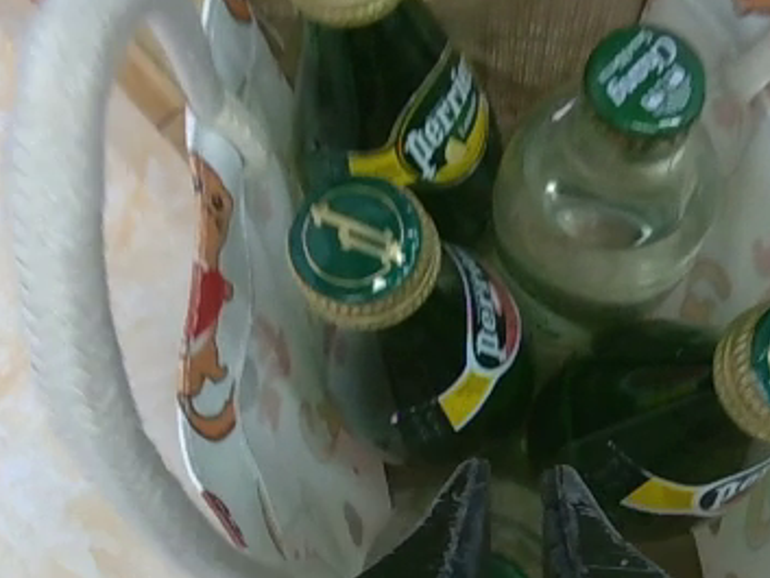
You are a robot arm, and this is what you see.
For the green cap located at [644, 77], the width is 2.5 cm.
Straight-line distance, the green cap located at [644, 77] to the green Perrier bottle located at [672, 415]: 7.5 cm.
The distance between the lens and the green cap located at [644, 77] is 18.1 cm.
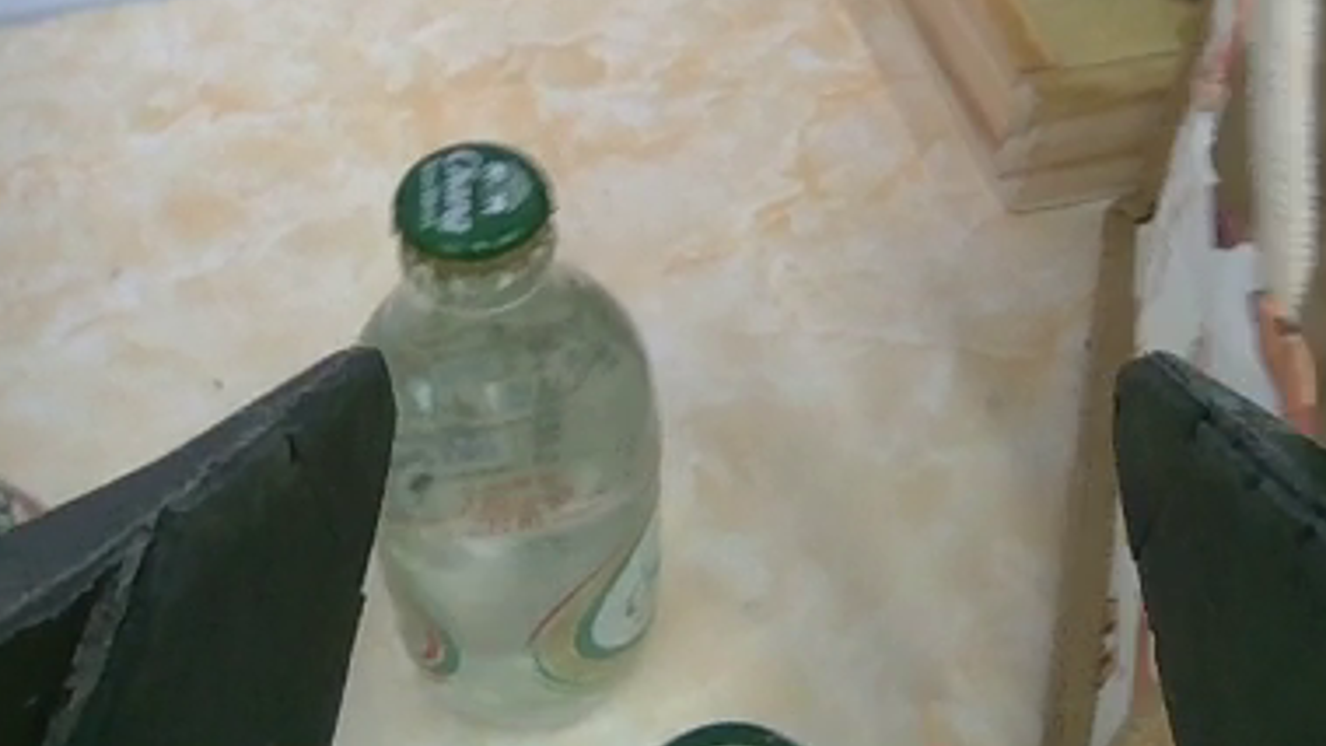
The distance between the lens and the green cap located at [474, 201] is 23.3 cm.
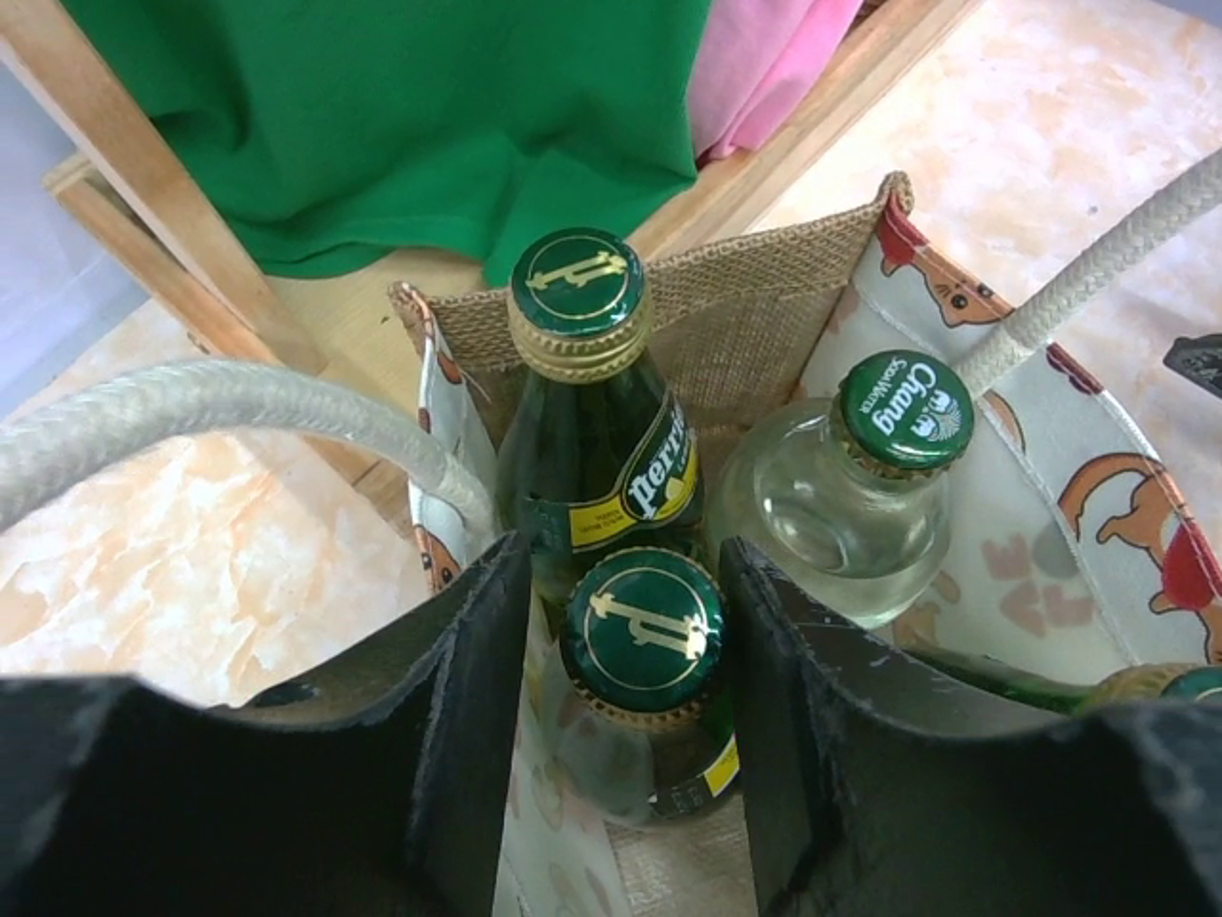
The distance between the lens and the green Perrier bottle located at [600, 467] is 17.8 cm.
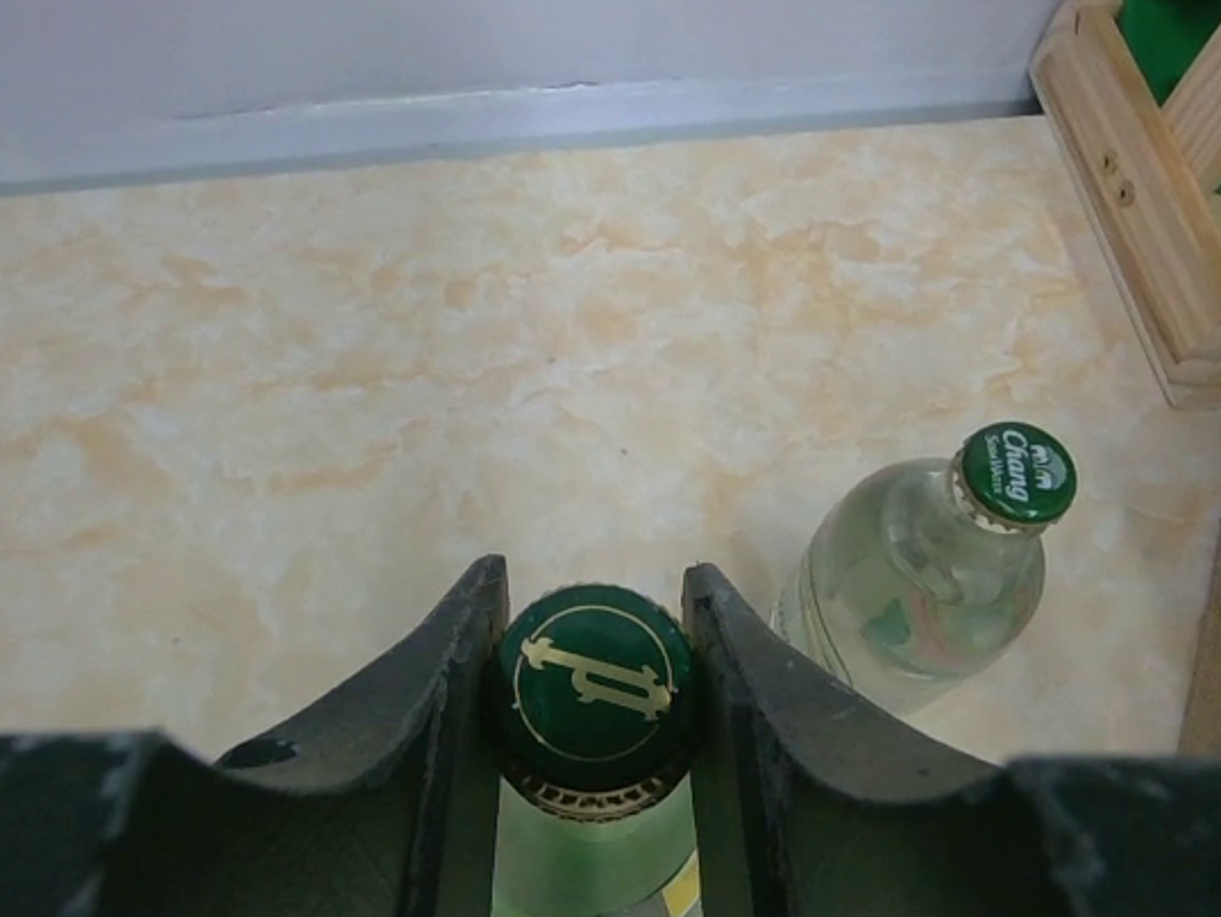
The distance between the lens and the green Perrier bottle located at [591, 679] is 9.5 cm.
